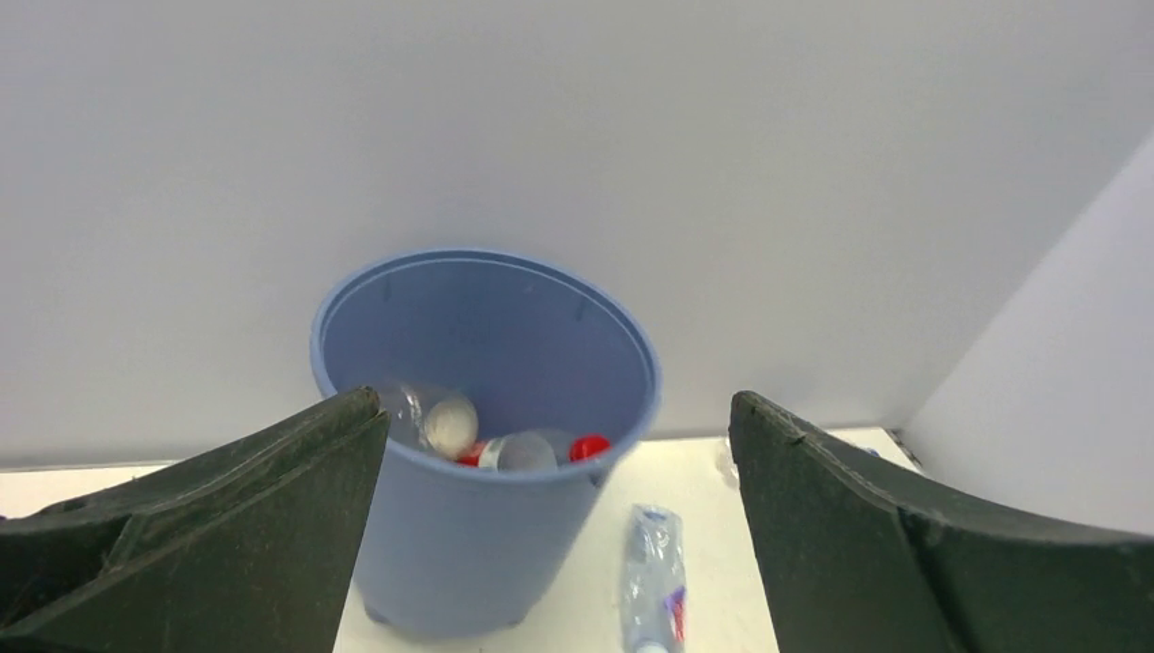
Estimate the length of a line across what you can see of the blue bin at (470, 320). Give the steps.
True size ~ 30.3 cm
Opposite edges: (462, 251), (533, 603)
Size in the image = sqrt((533 - 462)**2 + (603 - 251)**2) = 359 px
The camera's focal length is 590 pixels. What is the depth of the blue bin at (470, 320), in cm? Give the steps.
Distance from the camera = focal length * true size / size in the image = 590 * 30.3 / 359 = 49.8 cm
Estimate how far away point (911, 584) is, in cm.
6.8
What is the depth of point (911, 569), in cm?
6.8
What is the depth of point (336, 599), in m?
0.121
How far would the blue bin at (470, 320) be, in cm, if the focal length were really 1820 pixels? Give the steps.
Distance from the camera = focal length * true size / size in the image = 1820 * 30.3 / 359 = 153.6 cm
